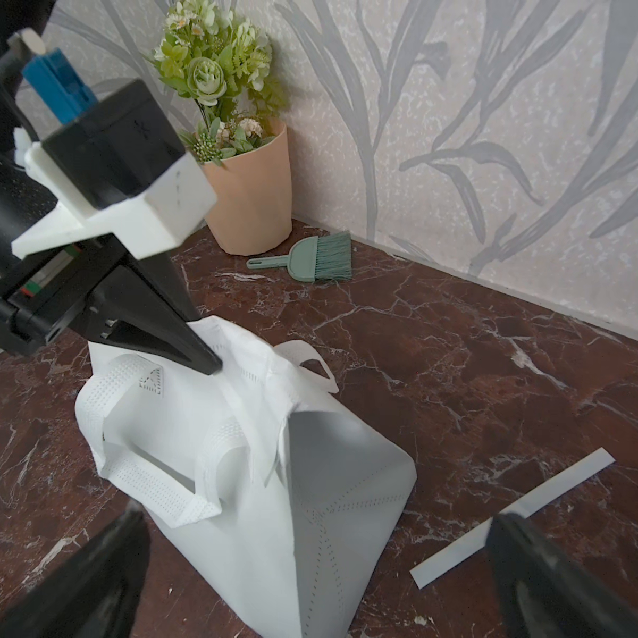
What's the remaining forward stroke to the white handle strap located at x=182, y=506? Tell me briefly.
Estimated 4.1 in.
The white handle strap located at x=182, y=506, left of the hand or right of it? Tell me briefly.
Should be left.
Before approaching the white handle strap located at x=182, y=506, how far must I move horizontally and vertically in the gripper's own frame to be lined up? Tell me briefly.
Move the gripper 3.7 in left and 5.0 in down.
